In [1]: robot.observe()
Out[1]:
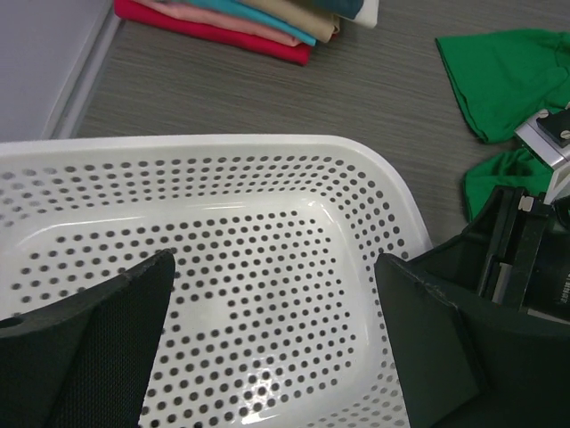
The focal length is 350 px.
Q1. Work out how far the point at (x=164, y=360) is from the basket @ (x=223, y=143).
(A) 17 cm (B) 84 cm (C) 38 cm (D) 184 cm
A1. (A)

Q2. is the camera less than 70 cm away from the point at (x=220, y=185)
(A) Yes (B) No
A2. (A)

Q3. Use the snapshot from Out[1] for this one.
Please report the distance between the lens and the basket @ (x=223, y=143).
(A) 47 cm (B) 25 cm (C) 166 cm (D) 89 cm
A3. (B)

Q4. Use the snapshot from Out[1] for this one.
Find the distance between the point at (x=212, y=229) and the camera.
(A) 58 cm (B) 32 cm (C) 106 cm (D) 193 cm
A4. (B)

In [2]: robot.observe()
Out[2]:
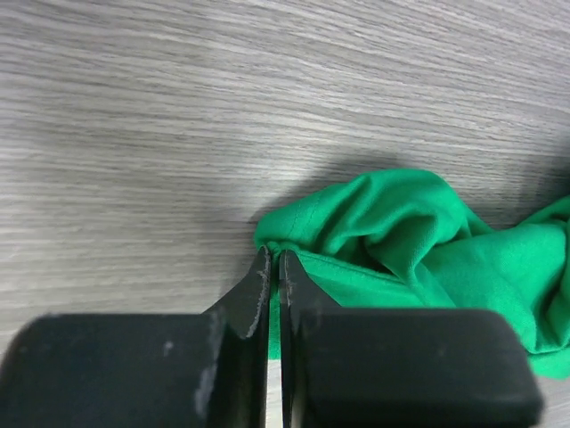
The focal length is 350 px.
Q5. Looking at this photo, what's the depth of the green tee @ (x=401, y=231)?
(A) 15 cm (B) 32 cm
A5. (A)

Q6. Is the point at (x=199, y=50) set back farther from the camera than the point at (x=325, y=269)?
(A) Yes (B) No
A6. (B)

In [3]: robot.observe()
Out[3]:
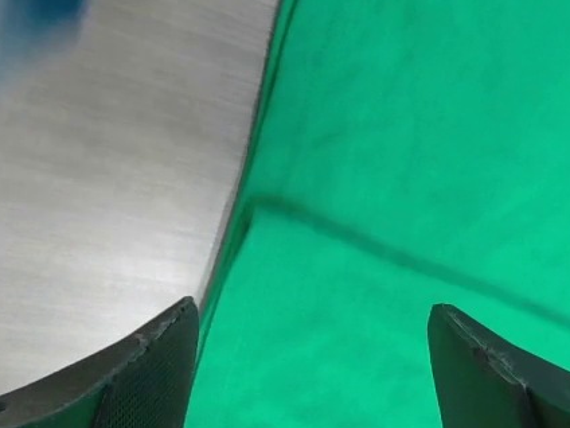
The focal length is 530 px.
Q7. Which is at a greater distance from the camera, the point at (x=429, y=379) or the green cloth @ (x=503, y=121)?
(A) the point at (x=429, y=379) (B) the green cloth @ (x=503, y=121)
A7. (A)

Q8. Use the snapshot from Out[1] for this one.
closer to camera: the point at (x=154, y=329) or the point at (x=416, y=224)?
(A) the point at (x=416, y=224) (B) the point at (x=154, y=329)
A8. (B)

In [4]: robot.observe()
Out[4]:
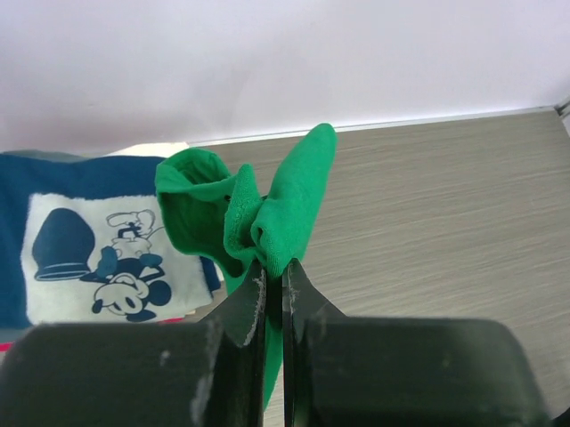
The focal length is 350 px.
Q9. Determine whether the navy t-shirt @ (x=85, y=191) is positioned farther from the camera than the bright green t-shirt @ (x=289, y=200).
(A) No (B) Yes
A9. (B)

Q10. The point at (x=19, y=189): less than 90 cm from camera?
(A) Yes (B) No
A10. (A)

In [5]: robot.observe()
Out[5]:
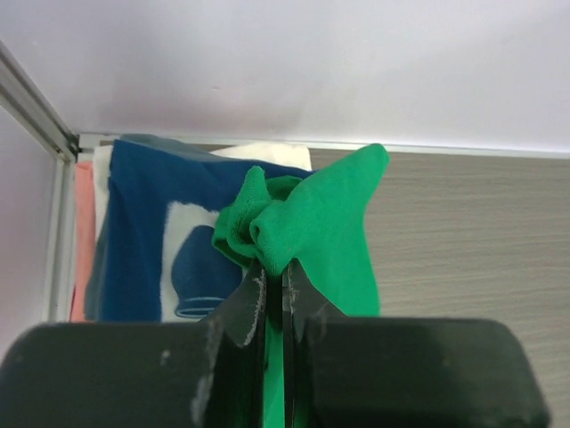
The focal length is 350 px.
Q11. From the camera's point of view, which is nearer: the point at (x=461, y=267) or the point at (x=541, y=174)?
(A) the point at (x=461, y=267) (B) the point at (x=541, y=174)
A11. (A)

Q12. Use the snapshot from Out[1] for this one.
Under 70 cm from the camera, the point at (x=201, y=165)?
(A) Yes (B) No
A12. (A)

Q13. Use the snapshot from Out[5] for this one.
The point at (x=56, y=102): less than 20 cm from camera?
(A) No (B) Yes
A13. (A)

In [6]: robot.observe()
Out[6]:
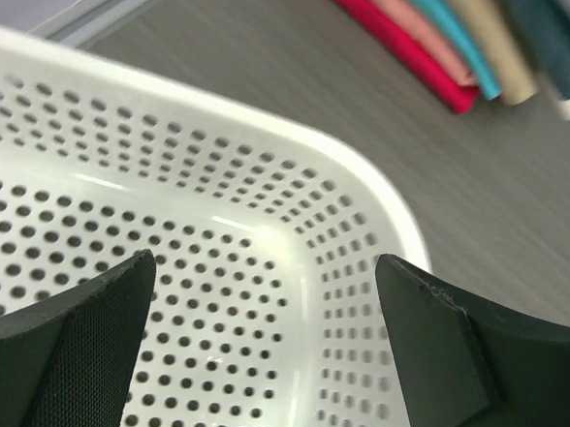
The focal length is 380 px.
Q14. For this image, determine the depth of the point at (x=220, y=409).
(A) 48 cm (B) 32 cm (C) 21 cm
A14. (C)

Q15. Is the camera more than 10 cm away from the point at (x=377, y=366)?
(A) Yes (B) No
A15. (A)

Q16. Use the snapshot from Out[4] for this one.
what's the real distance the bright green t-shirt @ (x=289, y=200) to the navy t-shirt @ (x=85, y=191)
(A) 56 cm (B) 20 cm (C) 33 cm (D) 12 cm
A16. (C)

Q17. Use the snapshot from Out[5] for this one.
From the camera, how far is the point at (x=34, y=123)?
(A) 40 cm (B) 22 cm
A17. (A)

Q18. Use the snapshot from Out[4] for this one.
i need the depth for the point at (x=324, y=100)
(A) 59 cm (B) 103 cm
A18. (A)

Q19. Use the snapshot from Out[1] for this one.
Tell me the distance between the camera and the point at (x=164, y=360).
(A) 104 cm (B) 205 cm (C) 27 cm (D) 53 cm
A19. (C)

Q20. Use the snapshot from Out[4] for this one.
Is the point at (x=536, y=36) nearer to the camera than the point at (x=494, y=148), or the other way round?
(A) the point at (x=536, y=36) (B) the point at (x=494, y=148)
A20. (A)

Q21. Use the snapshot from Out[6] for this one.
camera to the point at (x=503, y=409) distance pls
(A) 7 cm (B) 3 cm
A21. (A)

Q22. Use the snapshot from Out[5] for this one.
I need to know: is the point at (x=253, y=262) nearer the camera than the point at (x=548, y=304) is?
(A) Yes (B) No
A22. (A)

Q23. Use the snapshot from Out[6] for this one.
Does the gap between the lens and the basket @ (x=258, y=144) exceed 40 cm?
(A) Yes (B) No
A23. (B)

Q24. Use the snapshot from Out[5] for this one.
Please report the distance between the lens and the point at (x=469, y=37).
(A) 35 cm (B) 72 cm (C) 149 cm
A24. (A)

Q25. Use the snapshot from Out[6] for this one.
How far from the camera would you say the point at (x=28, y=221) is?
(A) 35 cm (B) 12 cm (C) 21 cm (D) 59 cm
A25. (C)

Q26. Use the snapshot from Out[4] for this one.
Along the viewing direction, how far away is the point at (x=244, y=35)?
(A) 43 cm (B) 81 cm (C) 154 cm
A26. (A)

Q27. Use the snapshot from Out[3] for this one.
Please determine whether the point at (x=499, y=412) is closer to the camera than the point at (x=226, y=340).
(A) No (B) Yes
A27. (B)

